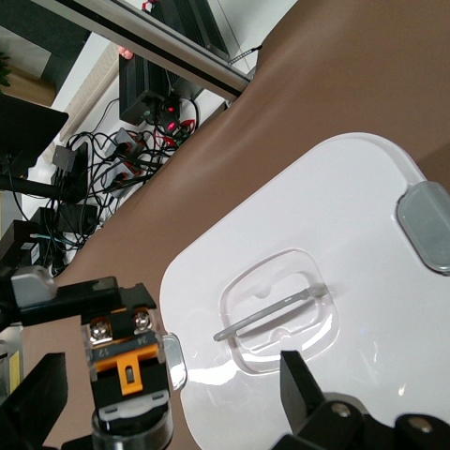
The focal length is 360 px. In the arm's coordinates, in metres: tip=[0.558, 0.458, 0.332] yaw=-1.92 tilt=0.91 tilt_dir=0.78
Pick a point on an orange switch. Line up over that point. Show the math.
Orange switch: pixel (122, 360)
Spot straight below the gripper: (173, 358)
Offset right in the image ≈ 0.007 m (measured parallel to the ground, though from here the point appears left of the landing spot)
Offset up in the image ≈ 0.002 m
Image right, in the arm's axes = (cos(yaw), sin(yaw)) = (cos(-1.92), sin(-1.92)) = (-0.342, -0.940)
Image up, in the arm's axes = (-sin(yaw), cos(yaw)) = (0.940, -0.342)
Move = offset right × image right + offset up × image up = 0.007 × (-0.342, -0.940) + 0.002 × (0.940, -0.342) = (-0.001, -0.007) m
Target = tip + move = (0.558, 0.458) + (-0.001, -0.007) = (0.557, 0.451) m
Length of the move = √((-0.001)² + (-0.007)²) = 0.007 m
Lined up to begin with (within 0.02 m)? 0.007 < 0.02, so yes
